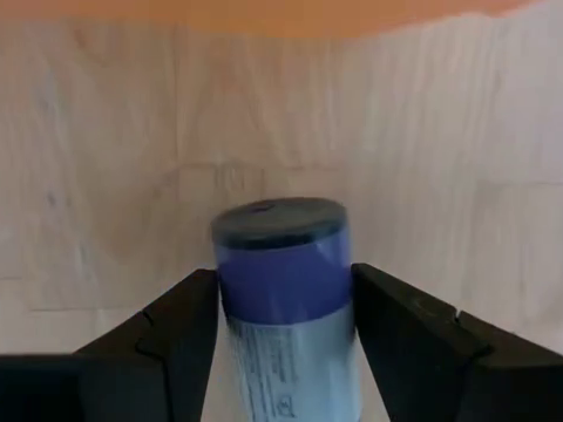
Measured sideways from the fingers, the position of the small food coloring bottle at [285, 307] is two millimetres left.
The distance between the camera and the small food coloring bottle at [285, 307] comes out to eighty-five millimetres.
